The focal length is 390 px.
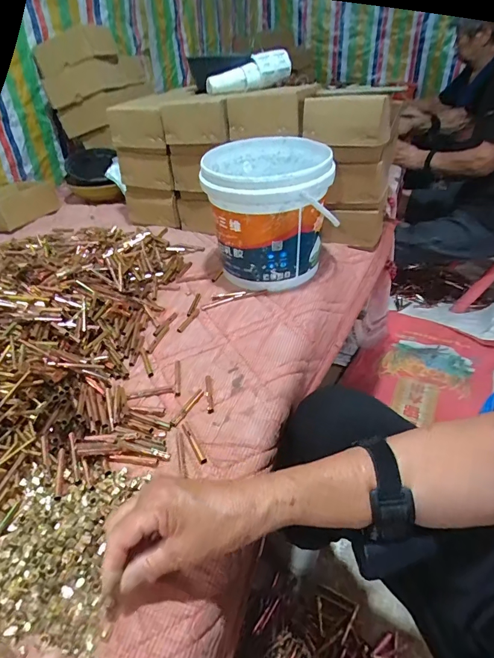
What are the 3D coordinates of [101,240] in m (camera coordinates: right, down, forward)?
(-0.286, -0.173, 0.765)

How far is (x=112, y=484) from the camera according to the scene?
390mm

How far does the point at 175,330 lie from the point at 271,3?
176.0 cm

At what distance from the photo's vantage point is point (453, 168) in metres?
1.185

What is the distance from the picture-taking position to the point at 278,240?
0.602m

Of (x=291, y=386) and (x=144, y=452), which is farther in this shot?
(x=291, y=386)

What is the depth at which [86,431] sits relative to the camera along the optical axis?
433 millimetres

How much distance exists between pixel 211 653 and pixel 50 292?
0.497 meters

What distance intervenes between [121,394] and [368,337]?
31.54 inches

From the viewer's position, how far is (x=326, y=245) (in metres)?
0.764

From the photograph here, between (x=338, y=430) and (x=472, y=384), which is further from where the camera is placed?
(x=472, y=384)

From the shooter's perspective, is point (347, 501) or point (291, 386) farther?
point (291, 386)

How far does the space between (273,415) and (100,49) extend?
100.5 cm

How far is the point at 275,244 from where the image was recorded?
23.75 inches

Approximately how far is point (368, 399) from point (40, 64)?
3.754 ft

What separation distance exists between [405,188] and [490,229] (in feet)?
1.233

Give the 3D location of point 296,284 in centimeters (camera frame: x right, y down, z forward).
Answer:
(8.5, -7.6, 66.5)

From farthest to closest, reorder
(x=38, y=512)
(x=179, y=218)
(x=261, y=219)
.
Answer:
(x=179, y=218)
(x=261, y=219)
(x=38, y=512)

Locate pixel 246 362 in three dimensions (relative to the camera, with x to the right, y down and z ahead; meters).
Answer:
(0.000, 0.046, 0.525)

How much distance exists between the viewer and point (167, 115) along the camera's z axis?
706 millimetres

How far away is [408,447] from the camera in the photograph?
0.350m

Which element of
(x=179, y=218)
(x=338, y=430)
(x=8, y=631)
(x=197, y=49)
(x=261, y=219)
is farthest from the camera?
(x=197, y=49)

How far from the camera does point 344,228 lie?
2.495 feet
